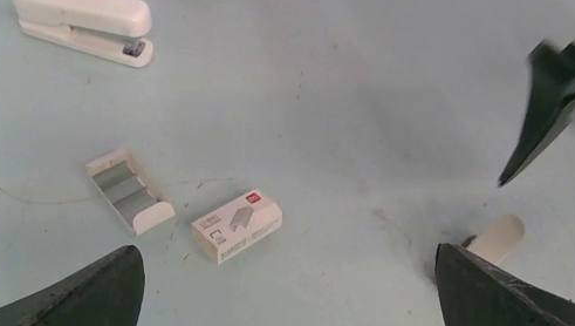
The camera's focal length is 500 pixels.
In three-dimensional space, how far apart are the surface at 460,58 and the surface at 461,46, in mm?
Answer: They're about 21 mm apart.
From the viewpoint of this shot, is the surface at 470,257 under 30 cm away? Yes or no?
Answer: yes
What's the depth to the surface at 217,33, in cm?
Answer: The surface at 217,33 sits about 46.8 cm away.
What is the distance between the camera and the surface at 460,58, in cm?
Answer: Depth: 53.6 cm.
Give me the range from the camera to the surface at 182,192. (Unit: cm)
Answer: 35.7 cm, roughly.
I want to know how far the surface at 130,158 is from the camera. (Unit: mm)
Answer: The depth is 351 mm.
